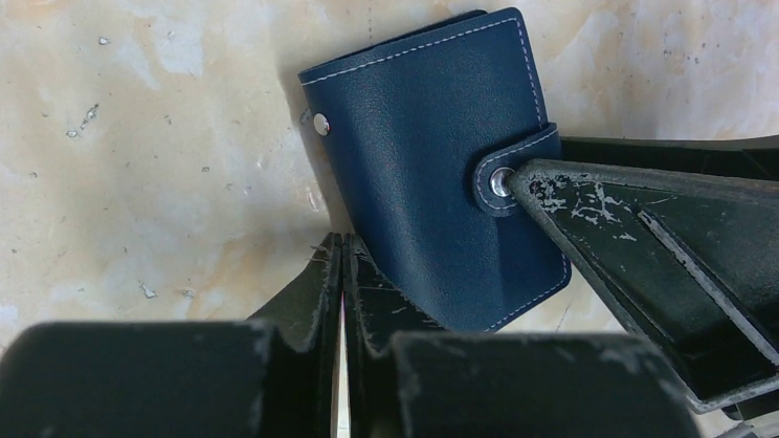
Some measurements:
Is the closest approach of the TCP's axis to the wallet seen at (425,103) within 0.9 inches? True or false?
false
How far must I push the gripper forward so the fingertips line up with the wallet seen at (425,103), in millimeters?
26
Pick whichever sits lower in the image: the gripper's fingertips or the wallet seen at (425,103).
the gripper's fingertips
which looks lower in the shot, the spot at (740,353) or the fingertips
the spot at (740,353)
